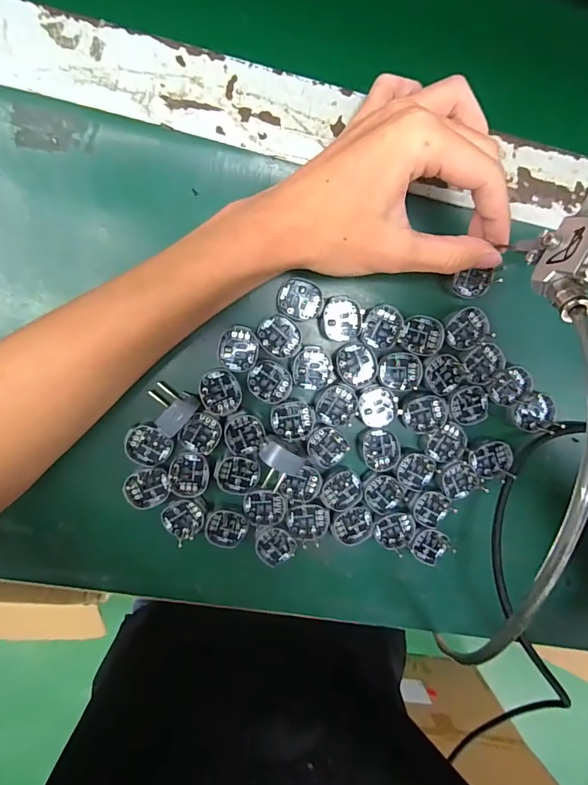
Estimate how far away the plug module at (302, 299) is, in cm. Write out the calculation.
Opposite edges: (276, 299), (323, 299)
Actual size: about 2.9 cm
Size in pixels = 323 - 276 = 47 px
Focal length: about 420 px
Distance from the camera = focal length * actual size / size in pixels = 420 * 2.9 / 47 = 25.9 cm
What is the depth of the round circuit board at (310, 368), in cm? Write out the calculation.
Opposite edges: (312, 345), (312, 391)
Actual size: about 2.9 cm
Size in pixels = 391 - 345 = 46 px
Distance from the camera = focal length * actual size / size in pixels = 420 * 2.9 / 46 = 26.5 cm
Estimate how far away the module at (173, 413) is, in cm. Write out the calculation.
Opposite edges: (148, 390), (186, 423)
Actual size: about 3.0 cm
Size in pixels = sqrt((186 - 148)^2 + (423 - 390)^2) = 50 px
Distance from the camera = focal length * actual size / size in pixels = 420 * 3.0 / 50 = 25.2 cm
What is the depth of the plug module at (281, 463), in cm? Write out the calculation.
Opposite edges: (274, 436), (274, 492)
Actual size: about 3.4 cm
Size in pixels = 492 - 436 = 56 px
Distance from the camera = focal length * actual size / size in pixels = 420 * 3.4 / 56 = 25.5 cm
